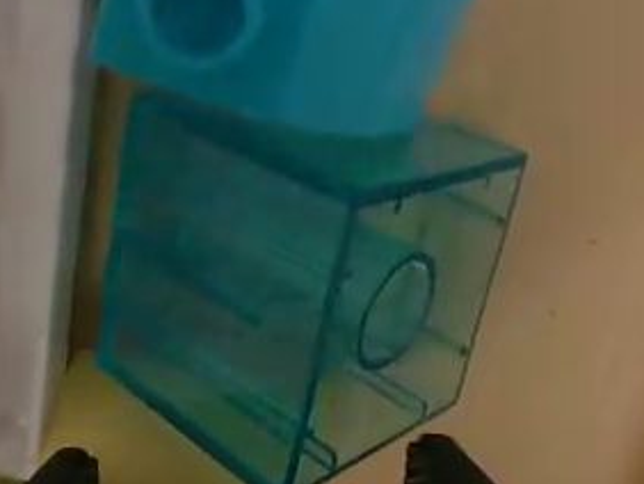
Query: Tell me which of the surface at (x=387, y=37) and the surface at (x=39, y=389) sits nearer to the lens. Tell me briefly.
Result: The surface at (x=387, y=37), by the look of it.
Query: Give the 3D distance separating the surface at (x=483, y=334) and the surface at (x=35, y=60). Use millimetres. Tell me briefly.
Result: Roughly 62 mm.
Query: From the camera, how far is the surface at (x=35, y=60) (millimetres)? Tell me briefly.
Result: Estimated at 83 mm.
